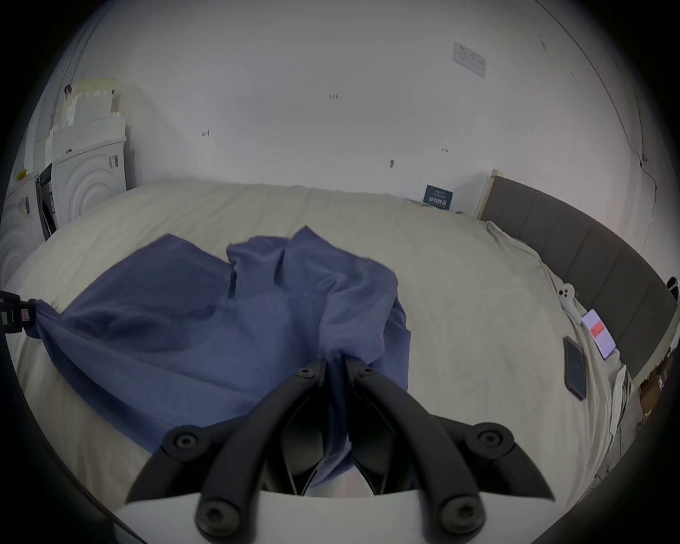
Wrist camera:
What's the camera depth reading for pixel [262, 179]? The camera is 896 mm from pixel [262, 179].
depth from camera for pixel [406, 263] The depth is 367 mm.
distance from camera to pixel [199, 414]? I'd say 111 mm.
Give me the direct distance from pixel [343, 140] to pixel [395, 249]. Around 712 mm.
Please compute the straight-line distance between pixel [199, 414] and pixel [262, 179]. The distance is about 1017 mm.
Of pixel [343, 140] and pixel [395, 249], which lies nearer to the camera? Closer: pixel [395, 249]
